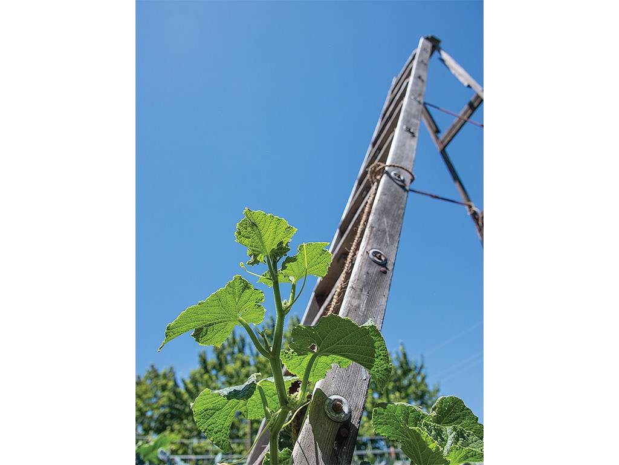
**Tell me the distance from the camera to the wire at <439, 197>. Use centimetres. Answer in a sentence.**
I'd estimate 138.6 cm.

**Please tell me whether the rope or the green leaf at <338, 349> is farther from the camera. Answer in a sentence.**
The rope is more distant.

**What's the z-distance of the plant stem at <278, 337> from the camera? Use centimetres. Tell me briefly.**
Around 58.8 cm.

